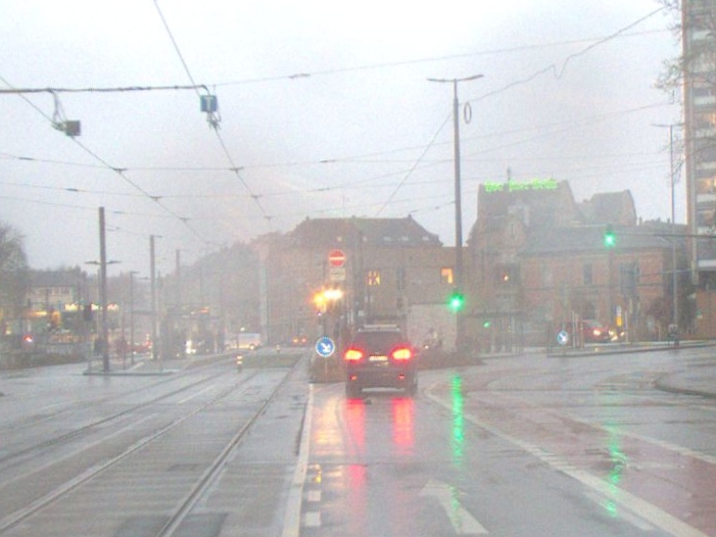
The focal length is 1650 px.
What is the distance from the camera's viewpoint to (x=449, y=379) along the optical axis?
55195 millimetres

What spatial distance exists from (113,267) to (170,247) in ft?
3.65

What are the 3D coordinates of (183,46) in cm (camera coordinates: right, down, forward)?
(-330, -402, 3191)

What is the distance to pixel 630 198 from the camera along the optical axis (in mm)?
41049

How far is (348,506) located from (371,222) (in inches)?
387

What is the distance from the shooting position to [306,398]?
2172 inches

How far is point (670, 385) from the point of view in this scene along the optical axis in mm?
40724

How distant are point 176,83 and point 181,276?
3.50m

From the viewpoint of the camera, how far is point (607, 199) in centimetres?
4098

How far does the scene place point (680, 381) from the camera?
1602 inches

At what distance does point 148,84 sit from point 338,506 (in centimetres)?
2991

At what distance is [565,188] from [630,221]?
1.80 meters

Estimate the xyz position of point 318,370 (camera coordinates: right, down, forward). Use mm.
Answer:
(-1327, 3241, 55271)

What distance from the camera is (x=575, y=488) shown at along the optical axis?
15.6 metres

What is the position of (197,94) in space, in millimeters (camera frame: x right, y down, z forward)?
(-3037, -3149, 31932)

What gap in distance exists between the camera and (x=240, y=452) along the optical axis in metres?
54.9

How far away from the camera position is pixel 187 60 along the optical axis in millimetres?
31919
